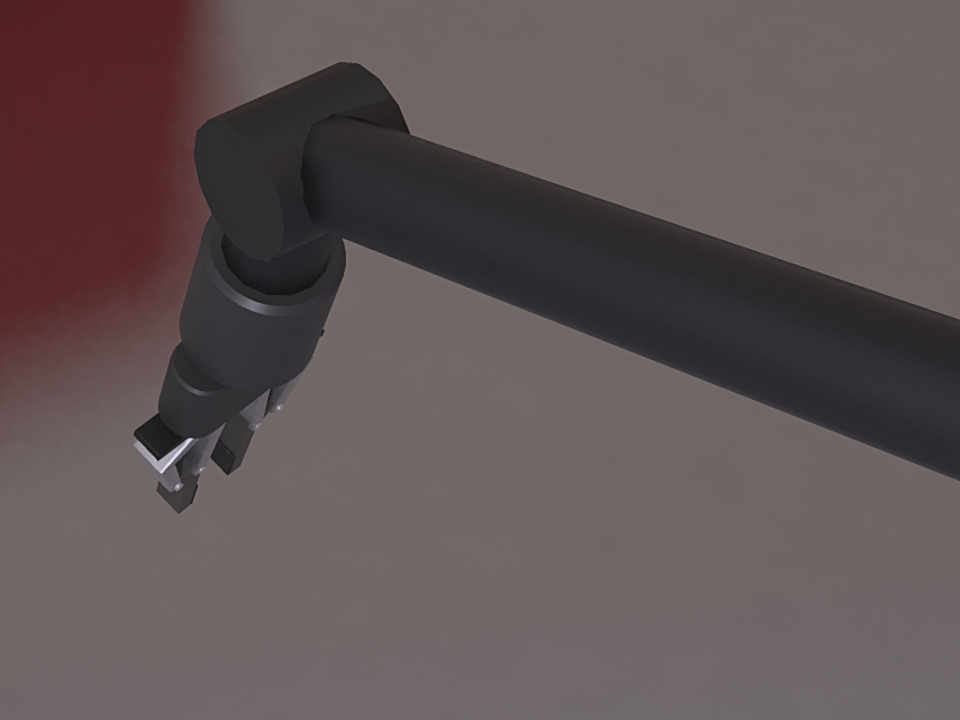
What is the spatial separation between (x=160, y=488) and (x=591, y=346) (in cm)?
136.0

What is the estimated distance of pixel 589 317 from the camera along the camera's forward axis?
2.845 feet

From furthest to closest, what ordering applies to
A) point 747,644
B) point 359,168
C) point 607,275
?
point 747,644 → point 359,168 → point 607,275

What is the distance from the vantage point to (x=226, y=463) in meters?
1.26

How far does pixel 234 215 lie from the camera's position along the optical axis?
1005mm

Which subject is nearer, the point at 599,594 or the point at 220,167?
the point at 220,167

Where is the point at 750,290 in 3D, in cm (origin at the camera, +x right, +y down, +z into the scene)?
(8.7, -2.2, 81.5)

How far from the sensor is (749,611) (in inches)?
90.82

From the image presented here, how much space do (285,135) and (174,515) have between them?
1439mm

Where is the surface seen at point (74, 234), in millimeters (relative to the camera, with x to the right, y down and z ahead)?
(-433, -134, 2698)

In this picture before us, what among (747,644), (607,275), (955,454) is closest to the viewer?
(955,454)

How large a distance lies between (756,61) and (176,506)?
6.049 feet

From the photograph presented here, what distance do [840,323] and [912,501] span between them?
1.67 meters

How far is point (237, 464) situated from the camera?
1.27 meters

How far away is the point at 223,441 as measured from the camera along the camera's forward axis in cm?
125.5

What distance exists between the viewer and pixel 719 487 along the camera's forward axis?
2429 millimetres

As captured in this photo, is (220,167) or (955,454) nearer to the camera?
(955,454)

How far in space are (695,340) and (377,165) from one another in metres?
0.18

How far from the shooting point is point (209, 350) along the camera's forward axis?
3.605ft

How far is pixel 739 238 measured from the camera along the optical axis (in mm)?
2724

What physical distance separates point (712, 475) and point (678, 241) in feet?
5.28

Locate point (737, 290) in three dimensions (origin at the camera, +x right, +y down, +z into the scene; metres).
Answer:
(0.083, -0.022, 0.818)

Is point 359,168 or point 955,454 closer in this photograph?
point 955,454
